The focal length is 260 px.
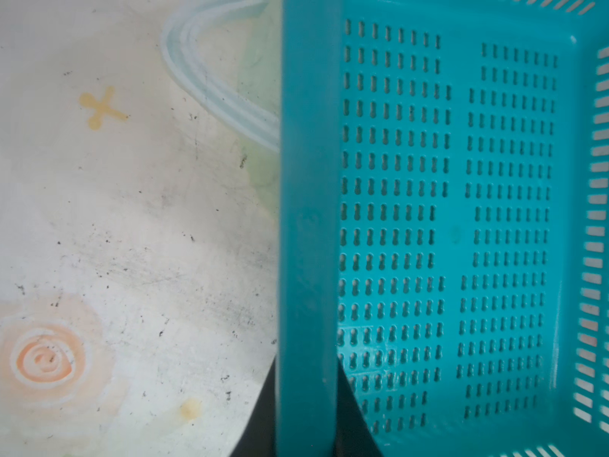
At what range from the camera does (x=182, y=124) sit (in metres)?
0.15

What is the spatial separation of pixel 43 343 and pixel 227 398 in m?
0.10

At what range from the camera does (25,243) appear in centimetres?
13.8

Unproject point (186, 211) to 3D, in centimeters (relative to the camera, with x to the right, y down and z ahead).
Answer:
(-6.9, -1.0, 15.1)

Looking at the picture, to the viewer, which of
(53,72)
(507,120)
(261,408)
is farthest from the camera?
(507,120)

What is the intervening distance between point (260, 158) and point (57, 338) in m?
0.15

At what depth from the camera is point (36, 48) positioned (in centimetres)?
13.1

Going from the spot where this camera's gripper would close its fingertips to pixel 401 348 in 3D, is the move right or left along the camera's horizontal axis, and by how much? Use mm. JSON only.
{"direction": "right", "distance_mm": 66}

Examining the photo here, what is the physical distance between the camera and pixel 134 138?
0.14 meters

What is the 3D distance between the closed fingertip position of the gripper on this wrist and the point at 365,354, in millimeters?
89

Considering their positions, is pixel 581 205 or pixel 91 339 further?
pixel 581 205

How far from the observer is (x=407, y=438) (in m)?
0.18

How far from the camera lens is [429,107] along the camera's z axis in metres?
0.16

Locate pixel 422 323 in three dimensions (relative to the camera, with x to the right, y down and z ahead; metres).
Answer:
(0.080, 0.060, 0.177)

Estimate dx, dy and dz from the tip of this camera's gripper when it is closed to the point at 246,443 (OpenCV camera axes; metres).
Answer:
(-0.013, -0.003, -0.037)

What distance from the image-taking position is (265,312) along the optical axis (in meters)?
0.16

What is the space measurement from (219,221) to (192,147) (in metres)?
0.04

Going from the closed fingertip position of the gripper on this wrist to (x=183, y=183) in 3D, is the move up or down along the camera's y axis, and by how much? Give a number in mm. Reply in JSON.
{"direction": "up", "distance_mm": 73}

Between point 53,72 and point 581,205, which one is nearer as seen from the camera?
point 53,72

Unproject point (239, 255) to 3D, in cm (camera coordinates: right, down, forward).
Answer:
(-4.0, 1.5, 15.8)

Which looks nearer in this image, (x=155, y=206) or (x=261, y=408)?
(x=261, y=408)

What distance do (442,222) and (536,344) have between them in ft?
0.41

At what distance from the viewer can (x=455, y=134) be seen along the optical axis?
0.17m

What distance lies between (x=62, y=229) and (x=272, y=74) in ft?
0.47

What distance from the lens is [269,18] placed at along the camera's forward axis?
0.15 m

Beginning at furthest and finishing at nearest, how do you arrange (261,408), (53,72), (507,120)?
1. (507,120)
2. (53,72)
3. (261,408)

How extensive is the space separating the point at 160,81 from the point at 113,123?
0.03 m
